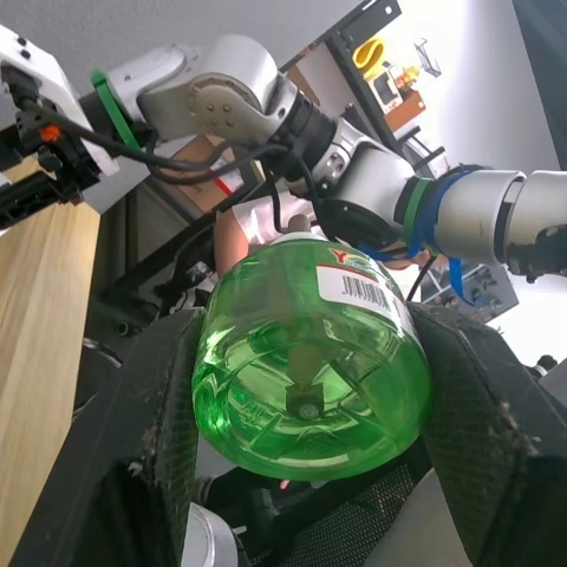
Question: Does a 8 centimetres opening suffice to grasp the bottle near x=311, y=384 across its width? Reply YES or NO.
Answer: YES

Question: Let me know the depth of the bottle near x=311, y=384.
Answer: About 8.1 centimetres.

